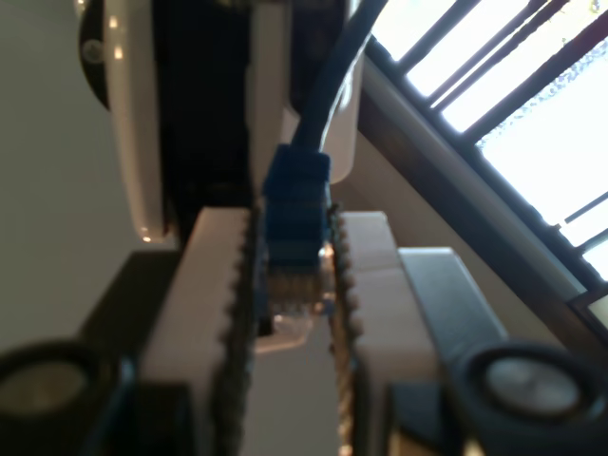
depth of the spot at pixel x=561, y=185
The z-distance from the camera to the spot at pixel x=561, y=185 is 252.0 cm.
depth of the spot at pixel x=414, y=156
The z-distance from the camera to the spot at pixel x=414, y=156 is 258.1 cm.
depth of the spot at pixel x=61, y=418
The z-distance from the camera to the spot at pixel x=61, y=418 is 7.0 cm.
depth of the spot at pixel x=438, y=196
The z-distance from the camera to the spot at pixel x=438, y=196 is 262.3 cm.
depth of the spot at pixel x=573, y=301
The z-distance from the camera to the spot at pixel x=573, y=301 is 264.6 cm.
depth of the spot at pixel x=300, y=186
The z-distance from the camera to the spot at pixel x=300, y=186 is 12.8 cm.
